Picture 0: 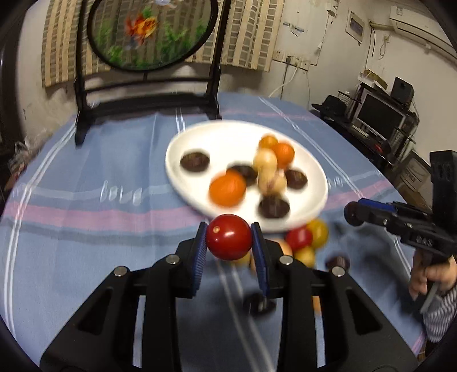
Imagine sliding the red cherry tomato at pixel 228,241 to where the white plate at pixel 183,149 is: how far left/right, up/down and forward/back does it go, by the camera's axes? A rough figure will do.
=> 74 mm left, 88 mm up, 175 mm forward
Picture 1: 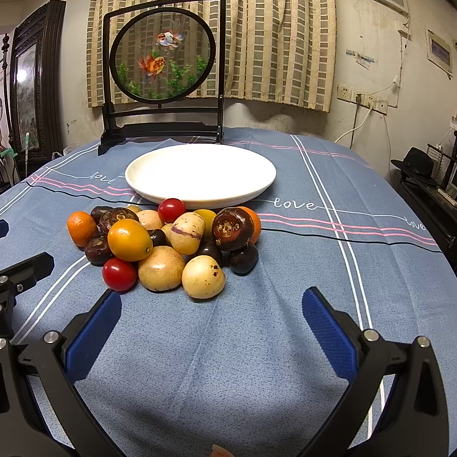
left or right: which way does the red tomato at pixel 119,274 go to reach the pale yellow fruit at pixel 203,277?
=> Right
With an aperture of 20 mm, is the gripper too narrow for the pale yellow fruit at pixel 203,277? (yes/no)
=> Yes
